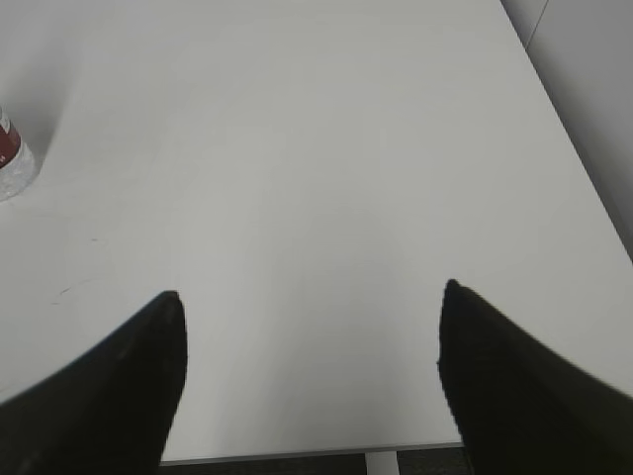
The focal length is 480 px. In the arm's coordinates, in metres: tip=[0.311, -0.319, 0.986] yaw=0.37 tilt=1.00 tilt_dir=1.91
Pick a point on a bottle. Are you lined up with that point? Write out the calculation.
Bottle: at (18, 167)
Where the gripper would land if lowered vertically: (291, 447)
Error right in the image ~ -0.224 m
Error up in the image ~ 0.211 m
Image right, in the arm's axes = (cos(yaw), sin(yaw)) = (cos(0.37), sin(0.37)) = (0.932, 0.362)
Image up, in the arm's axes = (-sin(yaw), cos(yaw)) = (-0.362, 0.932)
Move = error right * image right + error up * image up = -0.224 * (0.932, 0.362) + 0.211 * (-0.362, 0.932) = (-0.285, 0.116) m
New position = tip + move = (0.311, -0.319) + (-0.285, 0.116) = (0.026, -0.203) m
Length of the move = sqrt((-0.285)**2 + 0.116**2) = 0.308 m
Lined up (within 0.02 m)? 0.308 >= 0.02, so no
